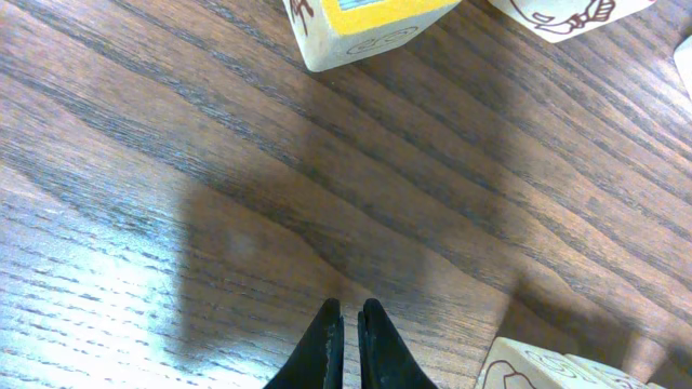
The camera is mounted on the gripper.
distance from camera to the spot at pixel 537,19	102 millimetres.
distance from camera to the spot at pixel 322,156	96 millimetres.
distance from camera to the spot at pixel 394,188	102 millimetres.
